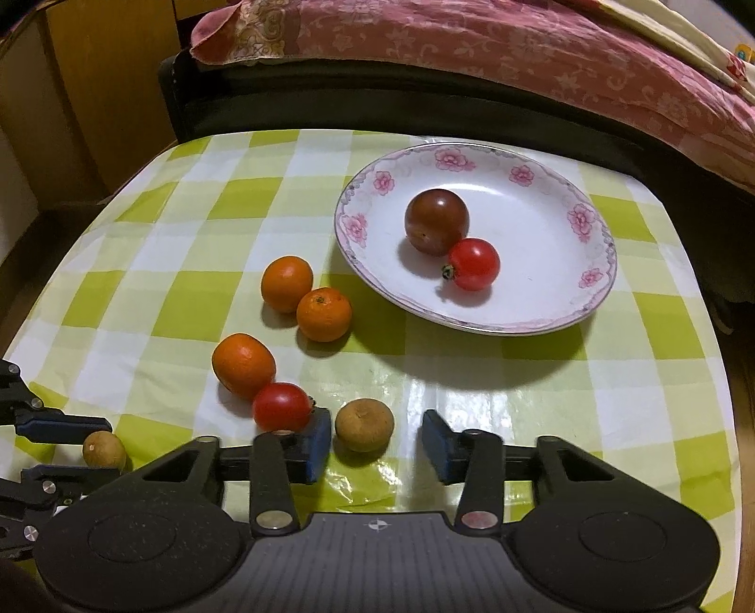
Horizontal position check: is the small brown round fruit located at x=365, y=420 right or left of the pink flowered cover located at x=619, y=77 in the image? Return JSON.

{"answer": "left"}

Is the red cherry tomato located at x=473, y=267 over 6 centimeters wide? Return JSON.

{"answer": false}

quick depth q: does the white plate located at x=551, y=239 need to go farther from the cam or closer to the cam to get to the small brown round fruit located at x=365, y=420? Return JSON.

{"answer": "closer"}

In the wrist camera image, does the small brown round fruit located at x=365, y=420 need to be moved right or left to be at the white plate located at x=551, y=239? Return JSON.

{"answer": "right"}

